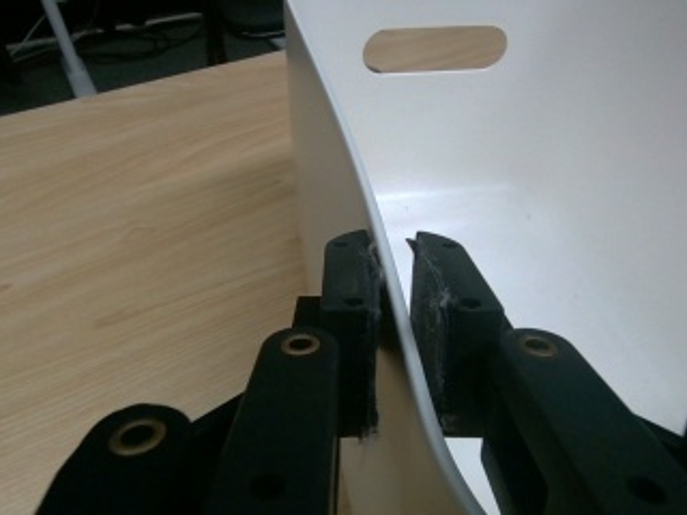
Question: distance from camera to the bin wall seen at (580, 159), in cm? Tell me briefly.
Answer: The distance from the camera to the bin wall seen at (580, 159) is 28.5 cm.

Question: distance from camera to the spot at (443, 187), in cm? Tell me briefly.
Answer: The distance from the camera to the spot at (443, 187) is 31.8 cm.

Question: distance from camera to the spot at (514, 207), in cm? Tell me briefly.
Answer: The distance from the camera to the spot at (514, 207) is 31.4 cm.

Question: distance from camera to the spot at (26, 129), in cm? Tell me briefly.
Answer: The distance from the camera to the spot at (26, 129) is 37.3 cm.

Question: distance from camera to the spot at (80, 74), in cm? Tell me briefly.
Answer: The distance from the camera to the spot at (80, 74) is 160.8 cm.

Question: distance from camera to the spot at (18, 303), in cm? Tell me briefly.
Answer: The distance from the camera to the spot at (18, 303) is 25.7 cm.

